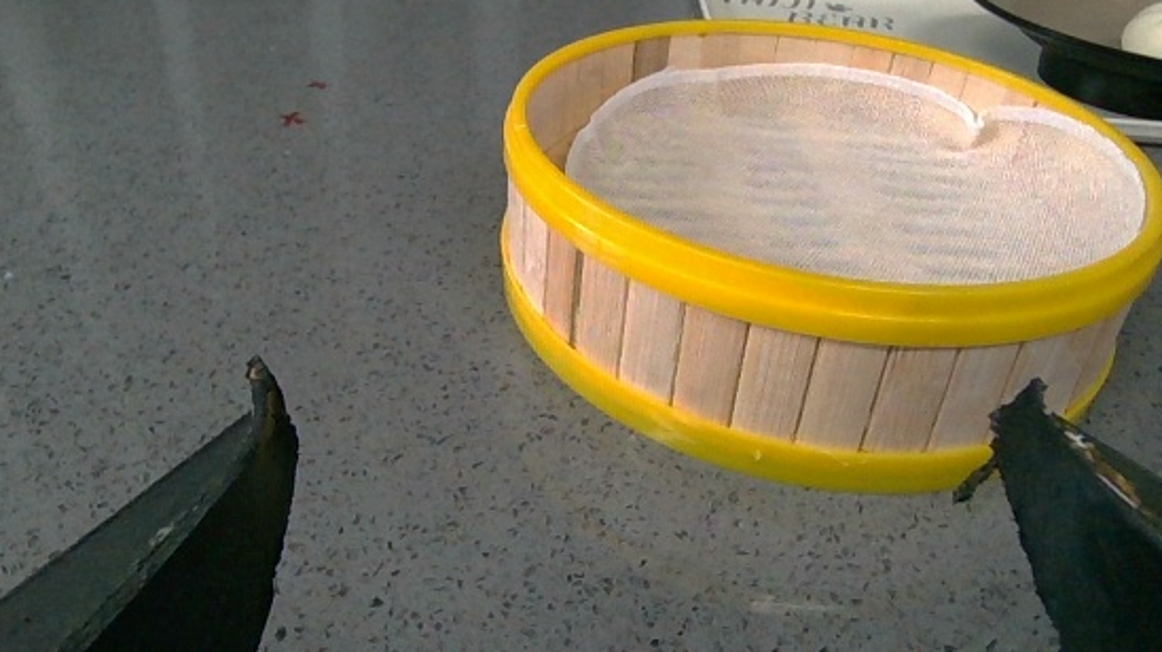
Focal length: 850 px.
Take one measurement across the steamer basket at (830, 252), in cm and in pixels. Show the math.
True span ~ 17.8 cm
Opposite edges: (510, 202), (1127, 310)
Span in the image = sqrt((1127 - 510)**2 + (310 - 202)**2) = 626 px
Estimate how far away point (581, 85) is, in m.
0.347
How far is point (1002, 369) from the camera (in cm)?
21.7
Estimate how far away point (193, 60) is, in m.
0.499
